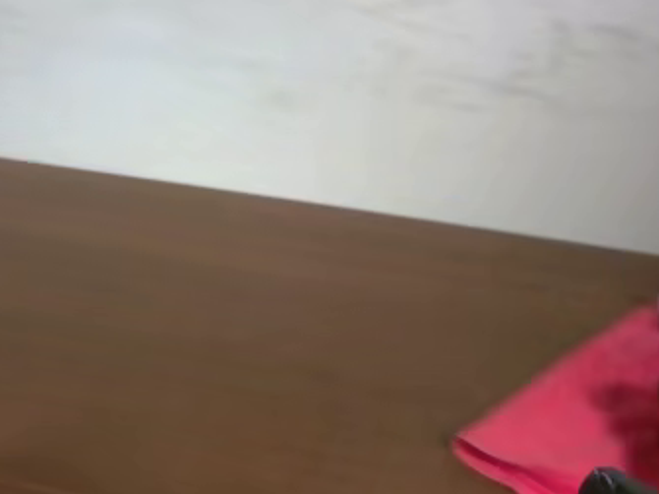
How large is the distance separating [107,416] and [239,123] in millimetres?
350

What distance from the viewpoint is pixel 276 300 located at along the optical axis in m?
0.473

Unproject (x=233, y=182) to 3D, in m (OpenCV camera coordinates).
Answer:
(-0.099, -0.065, 0.644)

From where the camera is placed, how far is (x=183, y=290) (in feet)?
1.539

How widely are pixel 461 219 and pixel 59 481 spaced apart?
1.505 feet

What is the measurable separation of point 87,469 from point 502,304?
340 mm

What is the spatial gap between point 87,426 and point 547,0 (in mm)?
489

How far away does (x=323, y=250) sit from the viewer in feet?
1.830

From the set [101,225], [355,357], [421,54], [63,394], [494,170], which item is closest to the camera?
[63,394]

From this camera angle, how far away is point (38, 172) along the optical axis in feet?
2.051

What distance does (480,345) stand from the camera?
0.458m

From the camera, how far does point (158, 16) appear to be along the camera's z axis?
574 mm

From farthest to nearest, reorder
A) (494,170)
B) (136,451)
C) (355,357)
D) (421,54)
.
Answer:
(494,170) → (421,54) → (355,357) → (136,451)

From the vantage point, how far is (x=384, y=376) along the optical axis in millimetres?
410

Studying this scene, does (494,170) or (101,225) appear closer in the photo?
(101,225)

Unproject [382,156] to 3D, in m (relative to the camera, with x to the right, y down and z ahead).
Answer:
(0.049, -0.086, 0.623)

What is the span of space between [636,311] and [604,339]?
0.070 meters

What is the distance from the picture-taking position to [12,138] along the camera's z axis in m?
0.636

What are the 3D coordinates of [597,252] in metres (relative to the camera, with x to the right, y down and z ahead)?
(0.255, 0.006, 0.635)

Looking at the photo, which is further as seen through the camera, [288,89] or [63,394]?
[288,89]

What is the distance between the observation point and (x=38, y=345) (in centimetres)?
38.5
